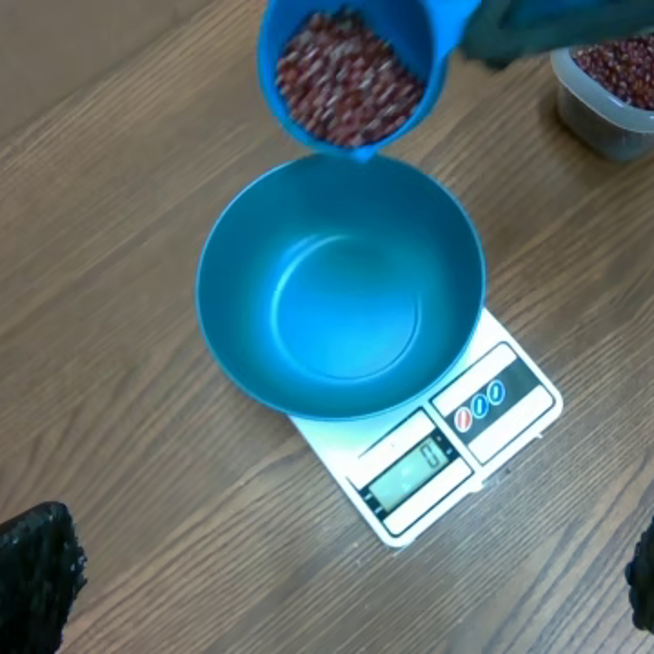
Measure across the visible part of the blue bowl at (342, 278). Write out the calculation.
Actual size ≈ 16.7 cm
Edge pixels: (197, 287), (484, 287)
Apparent size = 484 - 197 = 287 px
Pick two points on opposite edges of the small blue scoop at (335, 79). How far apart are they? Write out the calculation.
Actual size ≈ 8.7 cm
Edge pixels: (260, 79), (444, 79)
Apparent size = 444 - 260 = 184 px
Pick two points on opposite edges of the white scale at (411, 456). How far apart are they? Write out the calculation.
Actual size ≈ 15.1 cm
Edge pixels: (342, 487), (520, 349)
Apparent size = √((520 - 342)² + (487 - 349)²) = 225 px
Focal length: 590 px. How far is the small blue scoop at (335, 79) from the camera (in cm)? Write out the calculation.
Distance from the camera = focal length · actual size / apparent size = 590 · 8.7 / 184 = 27.9 cm
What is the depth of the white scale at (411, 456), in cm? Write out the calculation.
Distance from the camera = focal length · actual size / apparent size = 590 · 15.1 / 225 = 39.6 cm
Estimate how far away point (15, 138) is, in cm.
51.3
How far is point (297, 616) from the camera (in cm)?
37.6
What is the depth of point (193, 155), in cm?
49.6
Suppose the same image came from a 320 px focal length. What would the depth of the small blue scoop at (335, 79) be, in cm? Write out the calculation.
Distance from the camera = focal length · actual size / apparent size = 320 · 8.7 / 184 = 15.1 cm
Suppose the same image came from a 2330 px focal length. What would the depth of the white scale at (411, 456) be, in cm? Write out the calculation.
Distance from the camera = focal length · actual size / apparent size = 2330 · 15.1 / 225 = 156.4 cm
